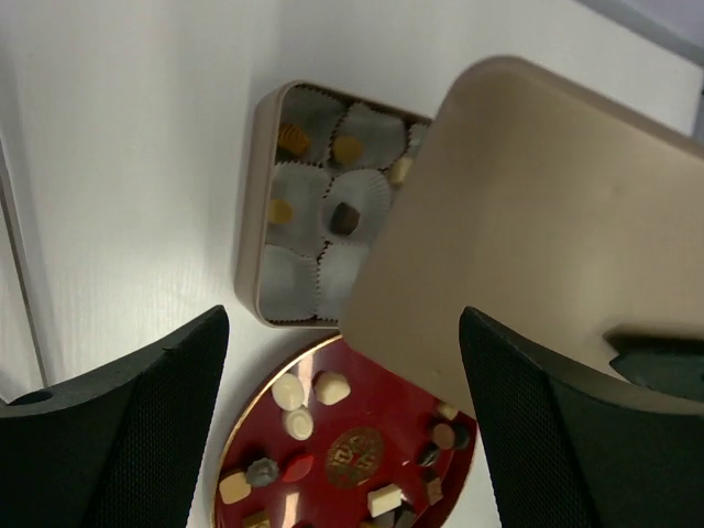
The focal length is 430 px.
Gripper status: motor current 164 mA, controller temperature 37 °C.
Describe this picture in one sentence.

A gripper is near a beige lid that partly covers an open box of small sweets in paper cups, with a round red plate of more sweets beside it on a white surface.

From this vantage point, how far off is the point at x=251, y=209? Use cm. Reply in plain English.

Maybe 33.9 cm.

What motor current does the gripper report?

The gripper reports a motor current of 164 mA.

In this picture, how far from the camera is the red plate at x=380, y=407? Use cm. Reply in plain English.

Roughly 45.6 cm.

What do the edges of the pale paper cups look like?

Crimped and wavy

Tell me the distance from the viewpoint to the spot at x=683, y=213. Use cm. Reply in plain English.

16.8 cm.

